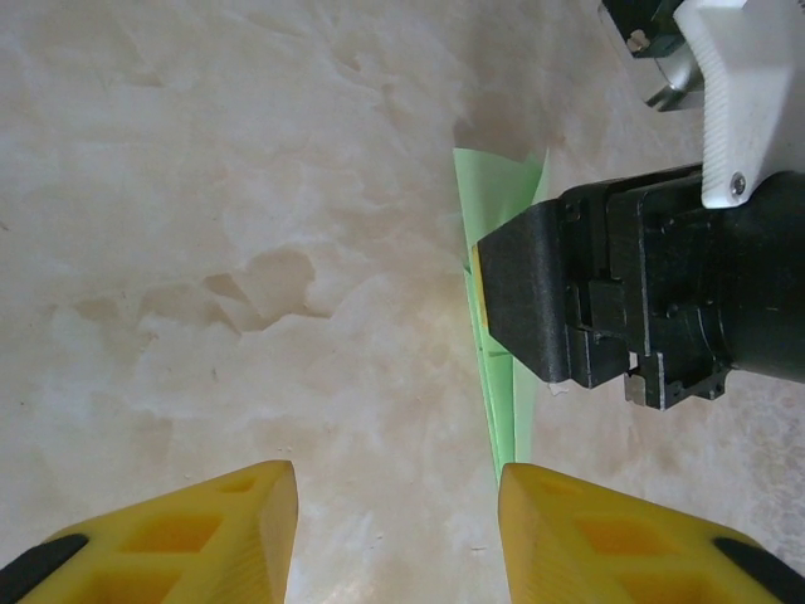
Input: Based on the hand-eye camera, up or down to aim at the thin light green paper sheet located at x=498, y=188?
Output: up
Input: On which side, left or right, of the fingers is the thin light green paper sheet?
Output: right
